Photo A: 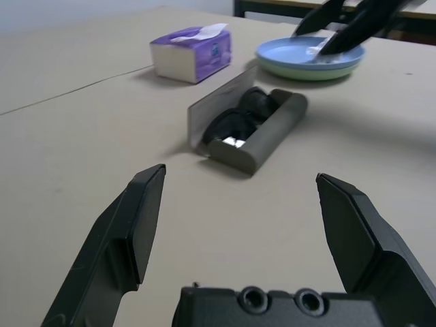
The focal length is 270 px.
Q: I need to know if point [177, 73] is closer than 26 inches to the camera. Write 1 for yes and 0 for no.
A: 1
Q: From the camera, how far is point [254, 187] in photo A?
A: 10.0 inches.
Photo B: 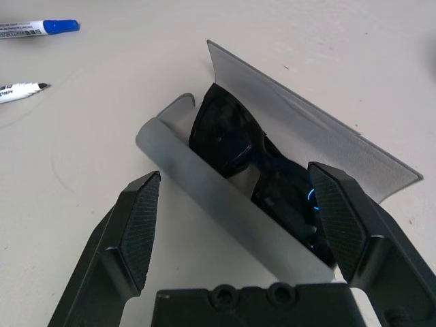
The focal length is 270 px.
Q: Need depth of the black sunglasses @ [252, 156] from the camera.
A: 6.5 inches.
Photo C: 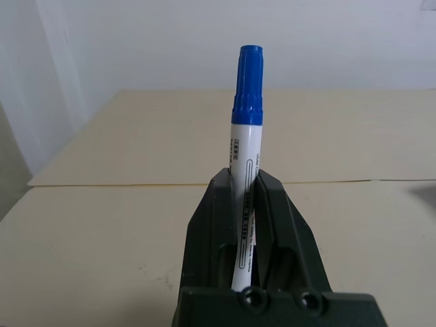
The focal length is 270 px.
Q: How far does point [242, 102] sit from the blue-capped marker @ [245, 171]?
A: 1.1 inches.
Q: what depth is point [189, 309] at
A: 2.3 inches.
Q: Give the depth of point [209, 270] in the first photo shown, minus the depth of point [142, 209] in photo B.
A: 3.4 inches.
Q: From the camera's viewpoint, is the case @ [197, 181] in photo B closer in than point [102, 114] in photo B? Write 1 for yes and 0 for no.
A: 1
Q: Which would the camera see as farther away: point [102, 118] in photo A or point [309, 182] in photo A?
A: Point [102, 118] in photo A.
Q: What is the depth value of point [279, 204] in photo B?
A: 6.0 inches.
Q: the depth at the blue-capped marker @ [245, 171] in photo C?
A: 4.5 inches.
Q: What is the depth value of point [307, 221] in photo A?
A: 8.7 inches.
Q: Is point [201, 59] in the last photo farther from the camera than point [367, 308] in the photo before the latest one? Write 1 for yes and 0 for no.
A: 1
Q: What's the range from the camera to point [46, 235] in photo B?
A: 7.3 inches.
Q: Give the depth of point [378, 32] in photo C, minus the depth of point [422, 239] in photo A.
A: 19.8 inches.
